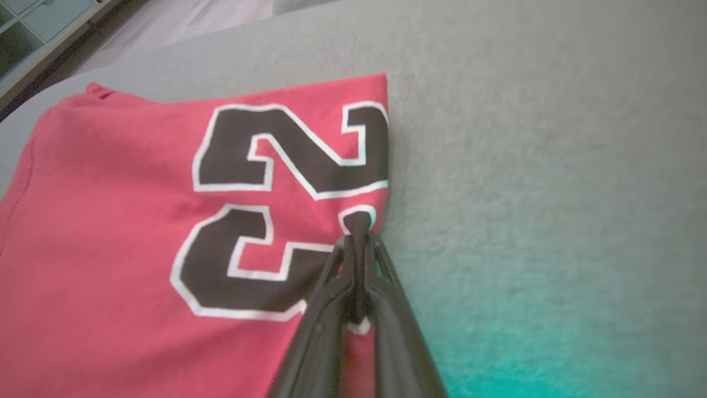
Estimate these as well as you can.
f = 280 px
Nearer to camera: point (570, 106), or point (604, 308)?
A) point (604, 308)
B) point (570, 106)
A) point (604, 308)
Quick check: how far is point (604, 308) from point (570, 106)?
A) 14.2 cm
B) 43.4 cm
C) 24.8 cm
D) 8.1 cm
D) 8.1 cm
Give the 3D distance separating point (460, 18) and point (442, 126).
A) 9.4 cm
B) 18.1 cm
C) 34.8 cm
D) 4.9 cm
A) 9.4 cm
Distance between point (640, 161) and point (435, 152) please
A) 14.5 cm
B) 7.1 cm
B) 7.1 cm
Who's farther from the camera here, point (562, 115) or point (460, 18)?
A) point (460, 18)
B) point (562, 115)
A) point (460, 18)
